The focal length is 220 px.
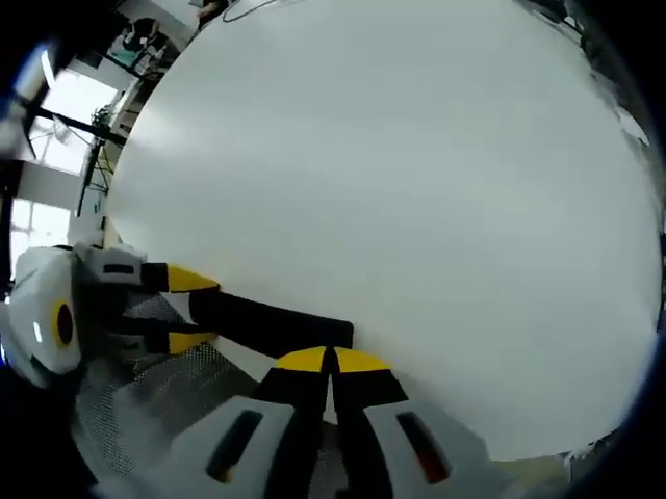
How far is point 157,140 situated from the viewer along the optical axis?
0.27 metres

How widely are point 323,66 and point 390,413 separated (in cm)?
26.9

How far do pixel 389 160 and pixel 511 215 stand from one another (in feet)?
0.31

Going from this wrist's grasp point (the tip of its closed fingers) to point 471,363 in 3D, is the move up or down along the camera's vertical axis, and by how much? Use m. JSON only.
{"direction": "down", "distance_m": 0.019}

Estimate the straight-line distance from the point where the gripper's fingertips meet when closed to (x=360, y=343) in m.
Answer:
0.01

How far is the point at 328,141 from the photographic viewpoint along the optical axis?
0.15 m

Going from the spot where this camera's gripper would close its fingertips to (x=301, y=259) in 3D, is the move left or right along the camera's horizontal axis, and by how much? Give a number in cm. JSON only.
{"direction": "left", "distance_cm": 3.2}

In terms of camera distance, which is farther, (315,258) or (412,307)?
(315,258)

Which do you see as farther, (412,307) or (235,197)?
(235,197)

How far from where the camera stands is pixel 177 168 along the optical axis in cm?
22.4

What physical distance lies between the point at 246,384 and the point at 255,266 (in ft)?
0.36

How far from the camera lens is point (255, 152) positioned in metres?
0.18

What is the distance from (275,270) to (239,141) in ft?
0.45

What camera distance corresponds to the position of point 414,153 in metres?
0.13

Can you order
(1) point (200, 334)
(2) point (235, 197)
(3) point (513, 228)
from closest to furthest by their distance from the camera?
(3) point (513, 228)
(1) point (200, 334)
(2) point (235, 197)

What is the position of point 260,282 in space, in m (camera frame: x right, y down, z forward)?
(-0.054, 0.024, 0.162)

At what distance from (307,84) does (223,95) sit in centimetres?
14.0

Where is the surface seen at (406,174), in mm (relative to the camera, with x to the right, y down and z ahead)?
(50, -51, 135)

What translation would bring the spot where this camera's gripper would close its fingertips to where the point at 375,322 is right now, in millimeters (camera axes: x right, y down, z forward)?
(16, -10, 5)

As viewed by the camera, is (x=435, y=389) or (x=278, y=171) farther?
(x=278, y=171)

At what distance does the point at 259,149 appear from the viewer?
17.6 cm

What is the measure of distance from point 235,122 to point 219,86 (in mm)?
121

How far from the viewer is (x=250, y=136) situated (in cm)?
18.3

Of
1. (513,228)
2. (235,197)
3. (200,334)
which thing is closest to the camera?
(513,228)

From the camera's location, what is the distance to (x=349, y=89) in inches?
6.06

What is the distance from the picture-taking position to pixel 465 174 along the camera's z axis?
0.399 feet

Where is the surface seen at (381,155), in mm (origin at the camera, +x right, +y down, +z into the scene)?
(35, -67, 141)
